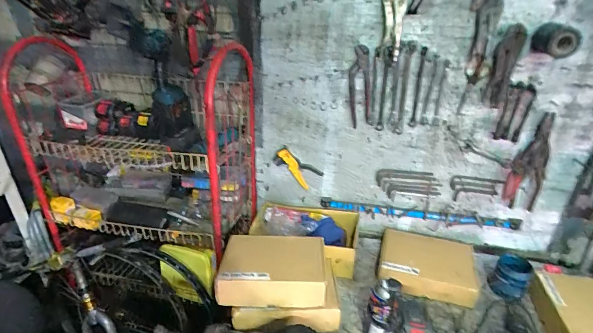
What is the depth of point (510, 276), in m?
0.980
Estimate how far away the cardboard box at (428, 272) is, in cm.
109.7
